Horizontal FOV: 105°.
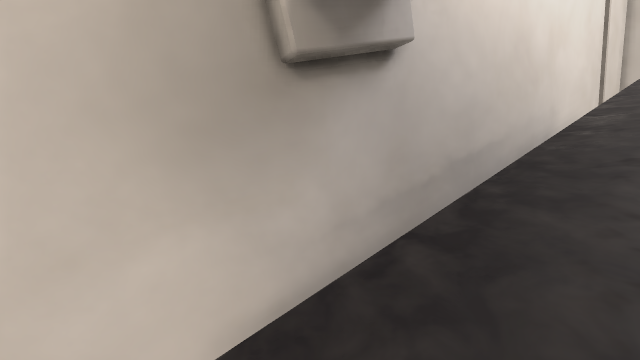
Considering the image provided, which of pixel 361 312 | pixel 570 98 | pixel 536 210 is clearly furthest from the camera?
pixel 570 98

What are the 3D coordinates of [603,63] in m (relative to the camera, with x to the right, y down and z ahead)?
(1.484, -0.610, 1.289)

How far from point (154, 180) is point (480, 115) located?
83.4cm

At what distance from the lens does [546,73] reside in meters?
0.949

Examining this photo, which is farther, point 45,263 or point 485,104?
point 485,104

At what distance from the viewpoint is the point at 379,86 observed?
0.517 meters

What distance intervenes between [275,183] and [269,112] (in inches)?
4.64

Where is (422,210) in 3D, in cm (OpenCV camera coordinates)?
(26.7, 7.9, 64.2)

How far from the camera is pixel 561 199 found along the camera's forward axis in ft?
0.839

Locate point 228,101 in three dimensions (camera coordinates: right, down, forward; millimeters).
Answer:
(-136, -117, 367)

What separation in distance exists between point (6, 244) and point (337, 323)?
36.5 centimetres

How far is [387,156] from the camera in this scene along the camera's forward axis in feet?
1.814

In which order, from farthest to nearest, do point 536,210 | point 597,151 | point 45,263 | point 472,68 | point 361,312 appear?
point 472,68
point 597,151
point 45,263
point 536,210
point 361,312

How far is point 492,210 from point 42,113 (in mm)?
503

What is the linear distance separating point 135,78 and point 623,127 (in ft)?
2.439

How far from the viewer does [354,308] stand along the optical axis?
18.5 centimetres

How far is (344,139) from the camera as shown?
48.6 cm

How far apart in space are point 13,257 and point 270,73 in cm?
38.4

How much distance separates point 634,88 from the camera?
665mm

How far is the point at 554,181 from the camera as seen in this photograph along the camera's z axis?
294 mm

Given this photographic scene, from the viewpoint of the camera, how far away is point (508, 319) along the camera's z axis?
0.150m

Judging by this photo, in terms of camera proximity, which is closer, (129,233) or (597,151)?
(129,233)

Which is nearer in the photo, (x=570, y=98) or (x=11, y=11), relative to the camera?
(x=11, y=11)
